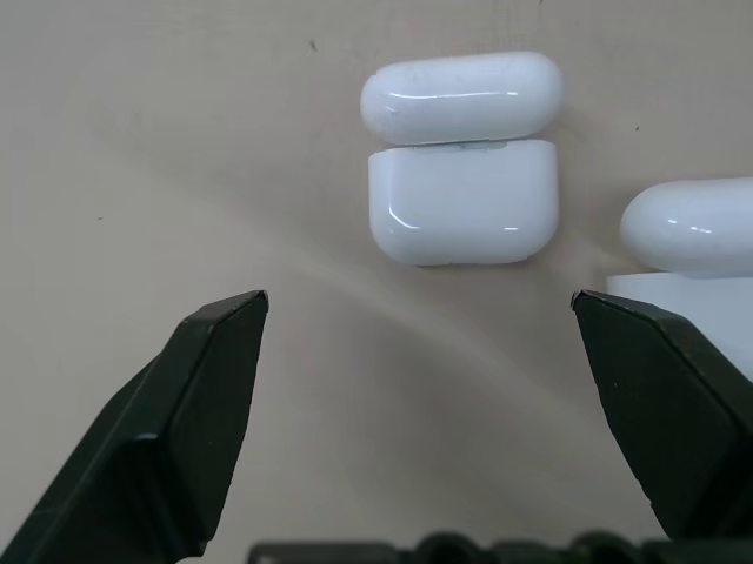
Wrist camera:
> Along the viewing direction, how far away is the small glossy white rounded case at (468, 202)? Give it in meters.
0.110 m
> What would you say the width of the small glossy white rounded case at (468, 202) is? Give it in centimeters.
2.9 cm
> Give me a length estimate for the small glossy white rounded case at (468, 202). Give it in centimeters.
4.5 cm
